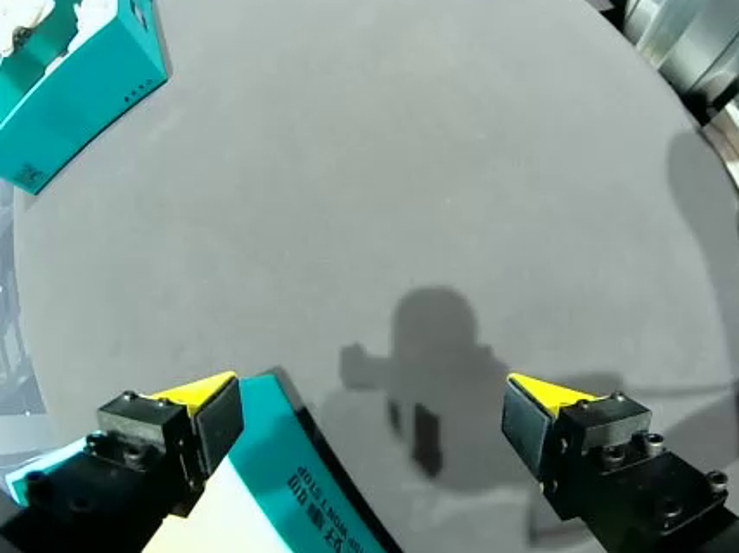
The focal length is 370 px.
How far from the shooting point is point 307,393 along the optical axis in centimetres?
31.2

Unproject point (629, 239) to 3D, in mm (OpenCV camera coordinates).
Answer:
(267, -34, 308)

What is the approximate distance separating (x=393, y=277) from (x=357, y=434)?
145mm

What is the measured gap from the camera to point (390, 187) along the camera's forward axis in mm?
340

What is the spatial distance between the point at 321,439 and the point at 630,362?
0.999 feet

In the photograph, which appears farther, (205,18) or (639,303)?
(205,18)

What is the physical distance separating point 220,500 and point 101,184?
41.8 cm

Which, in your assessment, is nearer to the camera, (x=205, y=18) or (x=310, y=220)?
(x=310, y=220)

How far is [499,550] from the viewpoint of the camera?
0.267 m

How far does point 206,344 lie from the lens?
0.328m

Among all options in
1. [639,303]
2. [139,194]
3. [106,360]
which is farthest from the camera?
[139,194]

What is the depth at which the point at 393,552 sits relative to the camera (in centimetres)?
27.7

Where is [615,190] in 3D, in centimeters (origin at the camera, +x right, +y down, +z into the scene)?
(26.0, -8.7, 31.8)

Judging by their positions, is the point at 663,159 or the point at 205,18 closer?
the point at 663,159

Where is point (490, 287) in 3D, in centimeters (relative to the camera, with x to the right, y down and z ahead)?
(10.8, 1.1, 31.5)

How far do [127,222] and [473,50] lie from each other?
18.05 inches

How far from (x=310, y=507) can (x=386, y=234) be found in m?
0.238

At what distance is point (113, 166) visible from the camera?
379 mm

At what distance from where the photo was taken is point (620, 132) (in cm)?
32.8

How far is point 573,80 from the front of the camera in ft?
1.132

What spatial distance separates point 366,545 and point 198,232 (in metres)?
0.337

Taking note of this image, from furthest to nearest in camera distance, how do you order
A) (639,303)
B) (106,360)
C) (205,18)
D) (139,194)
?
(205,18) → (139,194) → (106,360) → (639,303)

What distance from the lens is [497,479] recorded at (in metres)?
0.283
